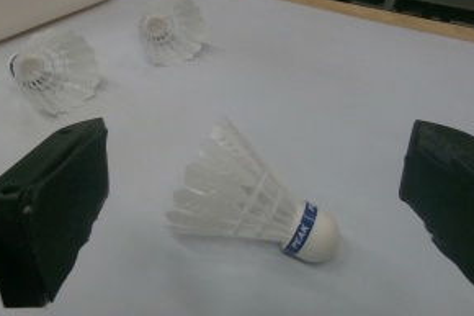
The true width of the white feathered shuttlecock at (54, 66) is 6.0 centimeters.
In this image, the depth of the white feathered shuttlecock at (54, 66) is roughly 27.9 centimeters.
